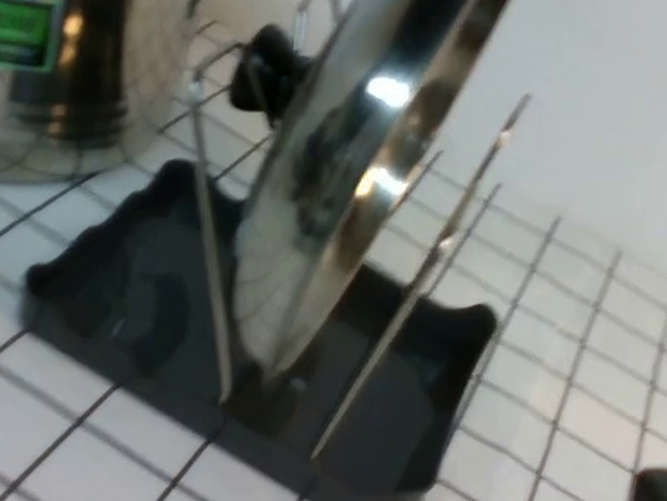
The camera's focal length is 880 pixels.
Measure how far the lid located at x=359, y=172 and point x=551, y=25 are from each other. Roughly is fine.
Approx. 14 in.
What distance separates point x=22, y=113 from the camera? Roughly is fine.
Approx. 17 in.
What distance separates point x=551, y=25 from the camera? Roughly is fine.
Approx. 23 in.
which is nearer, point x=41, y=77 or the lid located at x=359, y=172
The lid located at x=359, y=172.
